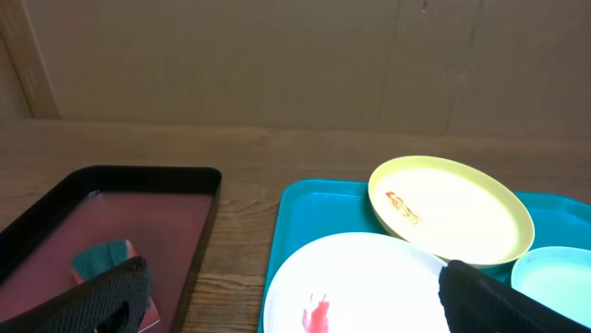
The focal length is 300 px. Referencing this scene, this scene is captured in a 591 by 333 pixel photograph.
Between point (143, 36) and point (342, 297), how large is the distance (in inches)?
21.86

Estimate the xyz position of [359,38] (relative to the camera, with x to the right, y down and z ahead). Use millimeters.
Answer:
(114, -234, 541)

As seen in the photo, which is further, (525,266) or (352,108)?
(352,108)

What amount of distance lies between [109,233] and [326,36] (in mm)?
458

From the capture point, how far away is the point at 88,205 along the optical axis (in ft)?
1.220

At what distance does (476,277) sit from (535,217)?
1.325ft

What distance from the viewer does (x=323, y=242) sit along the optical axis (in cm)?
30.4

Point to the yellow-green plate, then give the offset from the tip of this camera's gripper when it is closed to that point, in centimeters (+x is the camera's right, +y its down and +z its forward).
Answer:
(452, 208), offset (20.2, 1.9, 29.0)

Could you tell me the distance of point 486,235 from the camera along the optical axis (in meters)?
0.345

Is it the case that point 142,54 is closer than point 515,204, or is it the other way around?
point 515,204

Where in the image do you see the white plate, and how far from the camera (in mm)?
(364, 283), 285 mm

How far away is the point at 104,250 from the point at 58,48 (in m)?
0.495

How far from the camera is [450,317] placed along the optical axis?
3.59 inches

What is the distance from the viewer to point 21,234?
0.292 meters

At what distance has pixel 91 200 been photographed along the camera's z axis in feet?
1.249

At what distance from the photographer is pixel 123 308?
0.266 feet

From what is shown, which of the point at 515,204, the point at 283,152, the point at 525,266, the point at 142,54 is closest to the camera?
the point at 525,266

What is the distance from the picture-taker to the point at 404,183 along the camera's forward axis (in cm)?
41.5

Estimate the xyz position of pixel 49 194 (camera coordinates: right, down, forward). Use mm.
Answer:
(-273, 30, 327)
